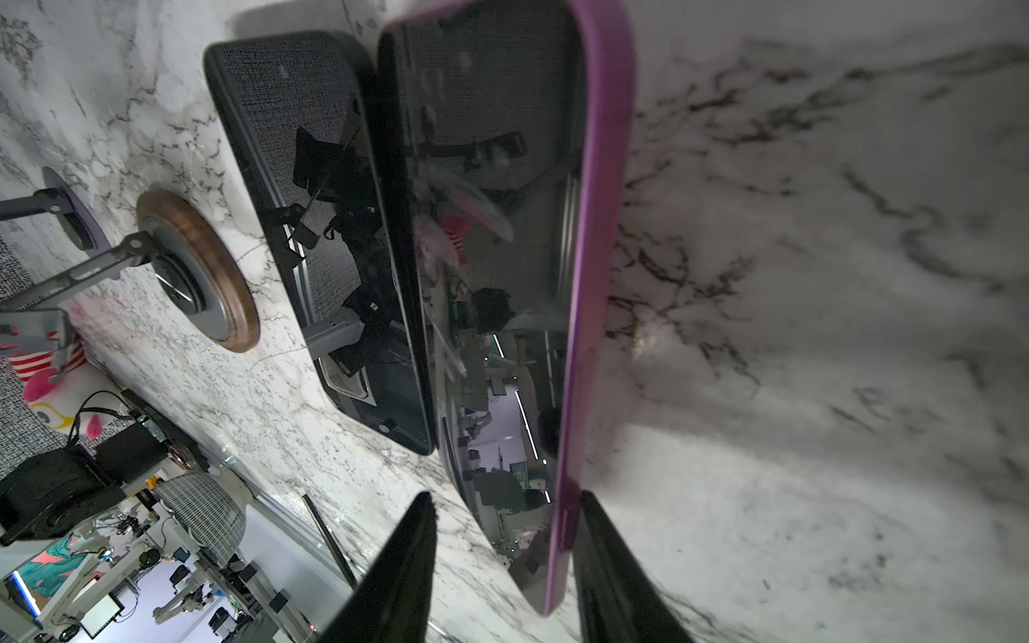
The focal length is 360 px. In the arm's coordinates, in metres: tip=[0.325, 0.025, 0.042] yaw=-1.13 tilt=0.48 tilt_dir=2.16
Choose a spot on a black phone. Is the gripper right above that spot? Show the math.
Black phone: at (318, 222)
Spot straight below the gripper: (519, 484)
Offset right in the picture ≈ -0.083 m
Offset up in the picture ≈ 0.054 m
Picture right, in the arm's axes = (cos(yaw), sin(yaw)) = (cos(-1.13), sin(-1.13)) = (0.427, -0.904)
Picture up, in the arm's axes = (-sin(yaw), cos(yaw)) = (0.904, 0.427)
Move = offset right × picture right + offset up × picture up = -0.083 × (0.427, -0.904) + 0.054 × (0.904, 0.427) = (0.013, 0.098) m
Target = tip + move = (0.325, 0.025) + (0.013, 0.098) = (0.338, 0.123) m
Length of the move = √(0.013² + 0.098²) = 0.099 m
Lined up (within 0.02 m)? 0.099 ≥ 0.02, so no
